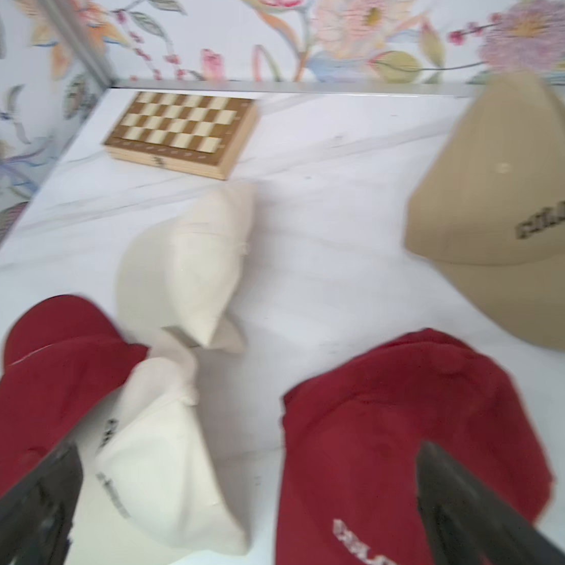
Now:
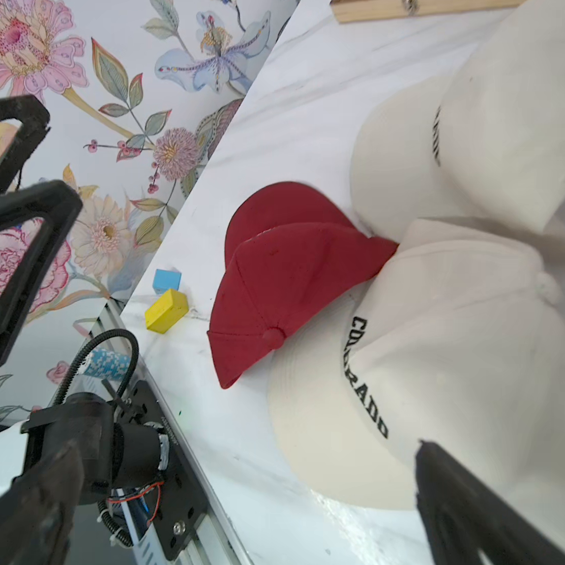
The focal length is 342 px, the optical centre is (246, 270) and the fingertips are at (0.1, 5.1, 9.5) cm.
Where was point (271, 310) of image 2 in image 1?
[30, 432]
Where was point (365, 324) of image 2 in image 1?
[116, 425]
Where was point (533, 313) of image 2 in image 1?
[180, 413]
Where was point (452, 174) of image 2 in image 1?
[170, 302]
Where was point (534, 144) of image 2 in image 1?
[199, 294]
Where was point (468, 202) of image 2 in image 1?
[180, 322]
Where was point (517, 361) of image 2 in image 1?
[173, 446]
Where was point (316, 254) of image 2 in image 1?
[74, 373]
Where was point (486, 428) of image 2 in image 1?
[167, 495]
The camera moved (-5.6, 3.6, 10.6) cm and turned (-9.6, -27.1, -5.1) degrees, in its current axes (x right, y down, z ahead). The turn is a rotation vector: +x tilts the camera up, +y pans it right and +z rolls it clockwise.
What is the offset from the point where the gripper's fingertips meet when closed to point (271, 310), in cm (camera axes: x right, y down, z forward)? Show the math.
Match in image 1: (30, 432)
Lens distortion: small
Corrected for the turn = (30, 432) rotated by (9.6, 27.1, 5.1) degrees = (212, 338)
Shift in x = 212 - 271 = -59 px
Pixels from centre = 212 - 246 = -34 px
Depth = (focal length · move right - pixels from centre · move ahead) / shift = (342 · (-5.6) - (-34) · 10.6) / (-59) = (-1915.2 - (-360.4)) / (-59) = -1554.8 / (-59) = 26.4 cm
Right of the camera ≈ 1.9 cm
Down from the camera ≈ 2.9 cm
From the fingertips = (right, down, depth) - fingertips = (1.9, 2.9, 26.4) - (0.1, 5.1, 9.5) = (1.8, -2.2, 16.9) cm
Between the fingers? no
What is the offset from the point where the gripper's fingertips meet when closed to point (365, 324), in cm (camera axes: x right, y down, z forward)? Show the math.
Match in image 1: (116, 425)
Lens distortion: small
Corrected for the turn = (116, 425) rotated by (9.6, 27.1, 5.1) degrees = (277, 348)
Shift in x = 277 - 365 = -88 px
Pixels from centre = 277 - 246 = 31 px
Depth = (focal length · move right - pixels from centre · move ahead) / shift = (342 · (-5.6) - 31 · 10.6) / (-88) = (-1915.2 - 328.6) / (-88) = -2243.8 / (-88) = 25.5 cm
Right of the camera ≈ 9.0 cm
Down from the camera ≈ 3.8 cm
From the fingertips = (right, down, depth) - fingertips = (9.0, 3.8, 25.5) - (0.1, 5.1, 9.5) = (8.9, -1.3, 16.0) cm
Between the fingers? no
